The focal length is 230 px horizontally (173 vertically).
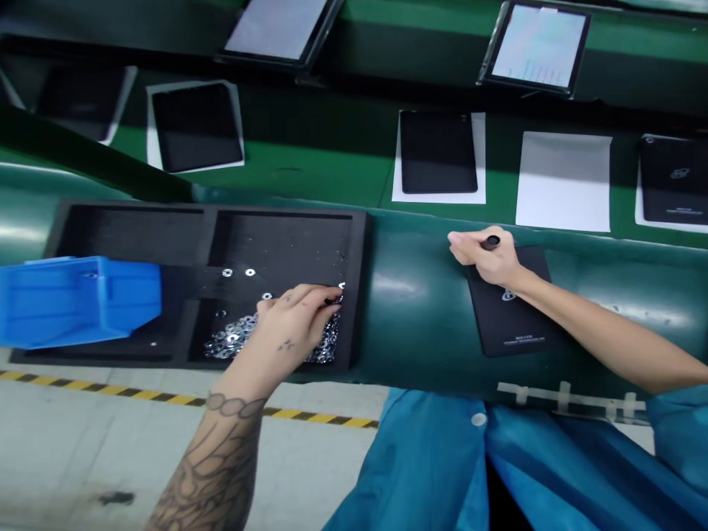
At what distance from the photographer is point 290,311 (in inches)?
11.96

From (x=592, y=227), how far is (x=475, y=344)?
0.31 m

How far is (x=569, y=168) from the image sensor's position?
0.29 m

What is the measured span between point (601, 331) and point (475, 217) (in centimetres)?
26.3

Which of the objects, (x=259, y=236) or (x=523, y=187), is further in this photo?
(x=259, y=236)

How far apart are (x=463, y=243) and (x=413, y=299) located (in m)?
0.16

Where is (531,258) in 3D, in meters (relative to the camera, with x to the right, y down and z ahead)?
(0.259, -0.015, 0.285)

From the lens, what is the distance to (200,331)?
0.43 meters

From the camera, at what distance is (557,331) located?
0.862 feet

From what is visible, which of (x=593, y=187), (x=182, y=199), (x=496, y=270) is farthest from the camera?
(x=182, y=199)

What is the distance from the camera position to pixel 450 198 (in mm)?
347

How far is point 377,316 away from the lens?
359mm

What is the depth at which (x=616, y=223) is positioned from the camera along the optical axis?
0.817 ft

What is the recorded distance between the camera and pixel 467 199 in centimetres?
33.6

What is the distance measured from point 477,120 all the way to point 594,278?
0.41m

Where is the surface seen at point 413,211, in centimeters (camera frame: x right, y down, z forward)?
(9.0, -11.5, 35.9)

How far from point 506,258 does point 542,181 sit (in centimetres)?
24.1

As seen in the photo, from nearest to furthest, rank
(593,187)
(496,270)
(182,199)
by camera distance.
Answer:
1. (496,270)
2. (593,187)
3. (182,199)

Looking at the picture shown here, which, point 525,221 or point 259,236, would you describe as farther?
point 259,236

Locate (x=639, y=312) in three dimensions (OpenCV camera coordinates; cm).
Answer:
(41.5, 9.7, 22.4)

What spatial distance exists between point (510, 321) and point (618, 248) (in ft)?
0.77

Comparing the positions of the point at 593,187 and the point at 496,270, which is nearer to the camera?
the point at 496,270

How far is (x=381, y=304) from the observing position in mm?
361
